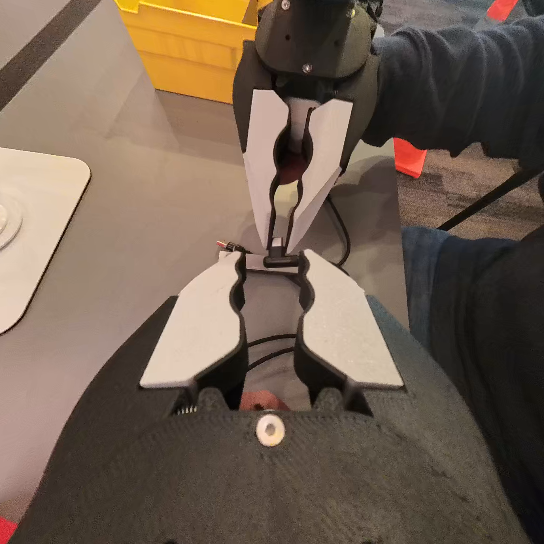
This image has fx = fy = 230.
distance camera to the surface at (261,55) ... 5.6 in
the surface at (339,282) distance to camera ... 3.9 in
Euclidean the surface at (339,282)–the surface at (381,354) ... 1.4 in
